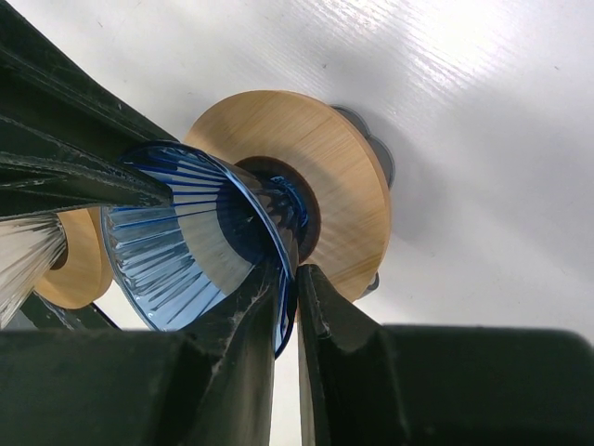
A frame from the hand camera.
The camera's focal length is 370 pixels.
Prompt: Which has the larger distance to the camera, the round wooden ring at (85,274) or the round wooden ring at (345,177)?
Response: The round wooden ring at (85,274).

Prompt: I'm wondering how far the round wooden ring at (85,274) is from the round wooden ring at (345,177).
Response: 0.195m.

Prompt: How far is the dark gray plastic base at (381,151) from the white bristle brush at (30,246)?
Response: 0.244m.

